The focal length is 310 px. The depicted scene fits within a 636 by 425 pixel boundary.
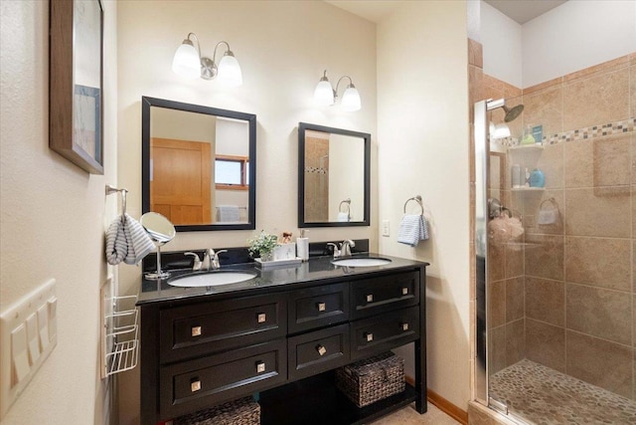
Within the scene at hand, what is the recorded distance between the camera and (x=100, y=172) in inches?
37.9

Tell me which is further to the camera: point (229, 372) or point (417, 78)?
point (417, 78)

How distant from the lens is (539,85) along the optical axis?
233 cm

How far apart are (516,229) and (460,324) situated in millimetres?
787

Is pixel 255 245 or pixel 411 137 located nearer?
pixel 255 245

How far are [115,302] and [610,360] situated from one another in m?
2.85

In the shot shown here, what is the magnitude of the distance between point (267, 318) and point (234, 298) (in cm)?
18

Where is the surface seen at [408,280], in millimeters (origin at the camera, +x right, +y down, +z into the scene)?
(542, 403, 1829)

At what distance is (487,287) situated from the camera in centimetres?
177

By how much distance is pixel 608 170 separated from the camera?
6.03 ft

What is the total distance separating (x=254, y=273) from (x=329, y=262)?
0.53 metres

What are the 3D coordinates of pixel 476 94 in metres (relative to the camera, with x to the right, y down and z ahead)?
(0.92, -0.69, 1.79)

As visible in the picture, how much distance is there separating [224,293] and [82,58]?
34.8 inches

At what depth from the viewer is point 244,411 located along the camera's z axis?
1.43 metres

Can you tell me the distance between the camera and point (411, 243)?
195 cm

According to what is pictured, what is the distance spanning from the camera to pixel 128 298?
59.9 inches

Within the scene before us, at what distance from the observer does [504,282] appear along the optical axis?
2.11m

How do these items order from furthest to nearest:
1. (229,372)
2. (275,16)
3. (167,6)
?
1. (275,16)
2. (167,6)
3. (229,372)

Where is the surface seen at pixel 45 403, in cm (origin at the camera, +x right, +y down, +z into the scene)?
(-43, 30, 48)

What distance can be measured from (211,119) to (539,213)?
87.4 inches

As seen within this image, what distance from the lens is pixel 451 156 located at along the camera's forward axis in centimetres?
186

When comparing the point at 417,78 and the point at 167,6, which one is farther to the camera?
the point at 417,78

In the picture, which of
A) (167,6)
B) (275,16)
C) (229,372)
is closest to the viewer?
(229,372)
